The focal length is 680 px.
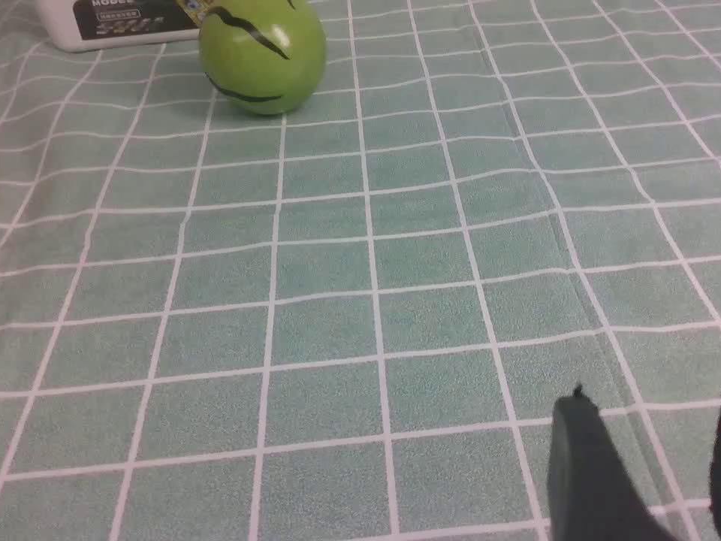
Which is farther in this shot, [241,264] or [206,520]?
[241,264]

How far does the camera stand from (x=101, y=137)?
43.5 cm

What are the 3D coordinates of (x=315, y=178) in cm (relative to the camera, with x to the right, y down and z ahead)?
(-2.6, -5.2, 38.8)

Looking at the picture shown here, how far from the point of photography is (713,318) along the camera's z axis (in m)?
0.28

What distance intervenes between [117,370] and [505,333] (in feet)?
0.55

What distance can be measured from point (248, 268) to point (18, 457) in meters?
0.13

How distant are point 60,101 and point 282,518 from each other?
35.4 centimetres

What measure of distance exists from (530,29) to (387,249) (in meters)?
0.25

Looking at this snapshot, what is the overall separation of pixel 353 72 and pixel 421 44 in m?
0.06

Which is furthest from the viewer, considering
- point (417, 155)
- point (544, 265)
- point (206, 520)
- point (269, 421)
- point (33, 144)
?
point (33, 144)

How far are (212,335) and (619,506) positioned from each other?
24.6 centimetres

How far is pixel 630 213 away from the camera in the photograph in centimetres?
33.5

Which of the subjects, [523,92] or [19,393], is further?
[523,92]

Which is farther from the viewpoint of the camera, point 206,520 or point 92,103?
point 92,103

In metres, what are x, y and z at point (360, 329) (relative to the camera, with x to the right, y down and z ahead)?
(0.000, 0.026, 0.299)

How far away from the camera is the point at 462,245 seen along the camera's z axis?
332 mm

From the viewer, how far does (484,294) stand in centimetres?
30.6

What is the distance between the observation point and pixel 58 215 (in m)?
0.38

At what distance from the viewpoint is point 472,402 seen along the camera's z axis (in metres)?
0.27

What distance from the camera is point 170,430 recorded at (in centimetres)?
27.1

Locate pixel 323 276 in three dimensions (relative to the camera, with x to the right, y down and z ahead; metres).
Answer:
(-0.018, 0.003, 0.326)

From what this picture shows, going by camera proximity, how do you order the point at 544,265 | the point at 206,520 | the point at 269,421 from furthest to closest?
the point at 544,265 > the point at 269,421 > the point at 206,520

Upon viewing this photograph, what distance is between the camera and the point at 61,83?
0.49 meters
